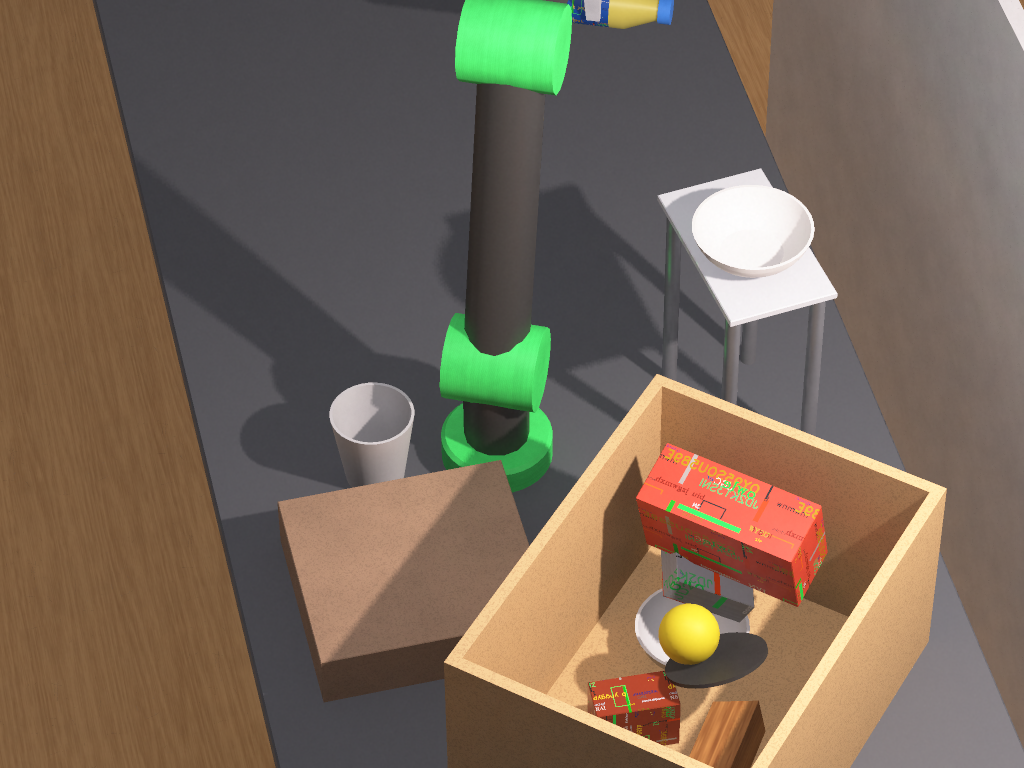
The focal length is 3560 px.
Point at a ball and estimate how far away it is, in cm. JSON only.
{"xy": [689, 634], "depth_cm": 327.5}
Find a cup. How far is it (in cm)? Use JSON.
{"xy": [372, 432], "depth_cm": 357.8}
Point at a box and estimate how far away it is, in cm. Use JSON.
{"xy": [638, 705], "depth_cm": 329.2}
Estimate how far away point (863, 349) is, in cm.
436.1
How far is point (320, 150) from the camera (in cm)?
390.8
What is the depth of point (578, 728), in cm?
308.8
